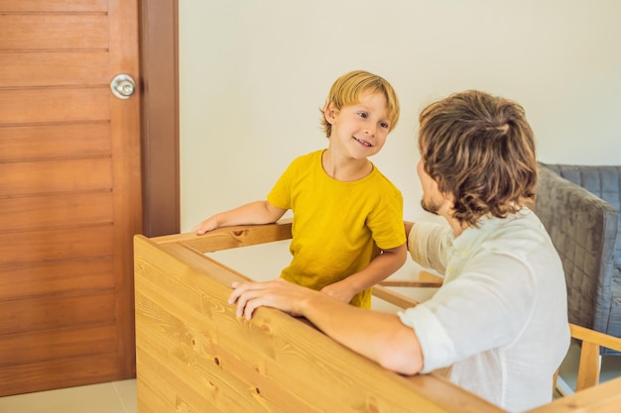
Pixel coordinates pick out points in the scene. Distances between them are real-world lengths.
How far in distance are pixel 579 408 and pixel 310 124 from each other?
1.97 metres

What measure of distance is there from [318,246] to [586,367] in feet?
2.40

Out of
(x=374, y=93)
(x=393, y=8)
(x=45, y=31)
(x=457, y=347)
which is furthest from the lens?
(x=393, y=8)

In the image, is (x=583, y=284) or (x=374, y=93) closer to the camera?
(x=374, y=93)

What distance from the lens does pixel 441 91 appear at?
10.9 ft

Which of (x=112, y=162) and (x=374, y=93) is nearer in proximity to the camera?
(x=374, y=93)

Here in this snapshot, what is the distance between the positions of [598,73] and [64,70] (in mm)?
2286

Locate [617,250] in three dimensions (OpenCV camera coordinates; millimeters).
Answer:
(1255, 178, 3336)

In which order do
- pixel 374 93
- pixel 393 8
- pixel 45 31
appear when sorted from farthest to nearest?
pixel 393 8 → pixel 45 31 → pixel 374 93

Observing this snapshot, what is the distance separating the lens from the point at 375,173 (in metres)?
2.16

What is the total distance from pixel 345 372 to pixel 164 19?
5.43ft

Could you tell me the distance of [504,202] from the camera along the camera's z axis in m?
1.49

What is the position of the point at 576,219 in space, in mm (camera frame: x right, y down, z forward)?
(957, 46, 2932)

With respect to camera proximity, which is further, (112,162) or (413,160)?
(413,160)

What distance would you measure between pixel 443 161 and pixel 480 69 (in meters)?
2.03

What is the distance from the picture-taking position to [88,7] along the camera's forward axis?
2.64m

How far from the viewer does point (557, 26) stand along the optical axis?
137 inches

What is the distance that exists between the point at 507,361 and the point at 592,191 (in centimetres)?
225

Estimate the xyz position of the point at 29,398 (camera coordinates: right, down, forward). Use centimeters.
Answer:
(-98, 67, 285)

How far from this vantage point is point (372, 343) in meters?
1.33

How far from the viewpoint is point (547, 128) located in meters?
3.61

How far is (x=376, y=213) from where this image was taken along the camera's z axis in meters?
2.12

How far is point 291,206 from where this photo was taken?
2.29 m
